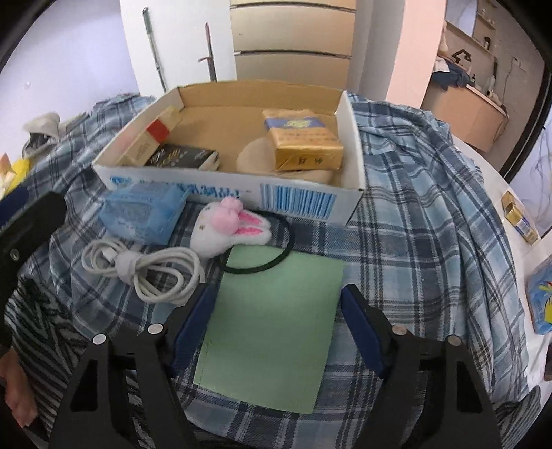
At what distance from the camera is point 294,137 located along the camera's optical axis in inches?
5.84

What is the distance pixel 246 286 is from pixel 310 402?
0.248 ft

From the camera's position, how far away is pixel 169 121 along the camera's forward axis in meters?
0.177

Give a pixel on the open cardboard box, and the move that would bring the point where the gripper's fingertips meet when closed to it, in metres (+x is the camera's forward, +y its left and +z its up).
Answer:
(355, 138), offset (0.021, -0.064, 0.110)

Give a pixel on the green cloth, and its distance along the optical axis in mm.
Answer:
[273,328], 103 mm

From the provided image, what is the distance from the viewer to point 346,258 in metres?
0.139

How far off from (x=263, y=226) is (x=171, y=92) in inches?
10.08

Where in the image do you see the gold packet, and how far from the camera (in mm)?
[304,143], 143 mm

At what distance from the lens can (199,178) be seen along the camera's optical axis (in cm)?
13.3

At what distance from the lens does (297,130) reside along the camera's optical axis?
15.8cm

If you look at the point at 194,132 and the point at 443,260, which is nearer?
the point at 443,260

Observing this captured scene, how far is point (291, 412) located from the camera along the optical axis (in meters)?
0.084

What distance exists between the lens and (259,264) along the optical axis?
0.120 m

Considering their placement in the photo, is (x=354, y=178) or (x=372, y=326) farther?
(x=354, y=178)

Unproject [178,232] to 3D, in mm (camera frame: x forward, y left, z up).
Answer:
(147, 72, -2)

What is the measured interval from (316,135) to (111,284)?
0.642ft

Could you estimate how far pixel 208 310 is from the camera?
0.324 feet

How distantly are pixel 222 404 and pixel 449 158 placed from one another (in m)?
0.279

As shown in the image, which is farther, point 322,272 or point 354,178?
point 354,178

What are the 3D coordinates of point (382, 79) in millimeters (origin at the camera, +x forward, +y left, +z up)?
(844, -599, 843)
